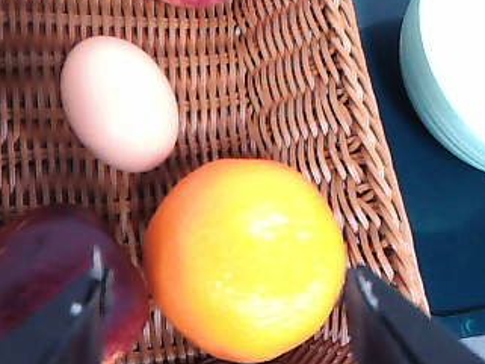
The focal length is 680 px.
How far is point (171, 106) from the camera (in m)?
0.283
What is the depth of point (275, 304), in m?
0.243
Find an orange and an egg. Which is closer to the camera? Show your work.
Orange: pixel (244, 252), depth ≈ 24.5 cm
Egg: pixel (120, 107), depth ≈ 26.9 cm
Depths: 24.5 < 26.9
Closer: orange
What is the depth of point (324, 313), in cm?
25.6
